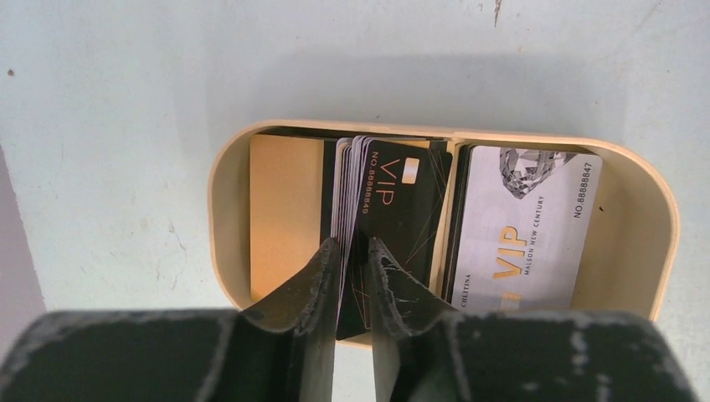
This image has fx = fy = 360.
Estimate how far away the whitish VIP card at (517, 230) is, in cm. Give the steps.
Real size ≈ 5.4 cm
Edge pixels: (460, 224), (583, 239)
Apparent size = √((583 − 460)² + (239 − 224)²) = 124 px
Depth = focal length × real size / apparent size = 360 × 5.4 / 124 = 15.7 cm
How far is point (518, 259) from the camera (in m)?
0.17
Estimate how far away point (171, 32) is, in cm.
19.7
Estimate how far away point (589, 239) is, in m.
0.17
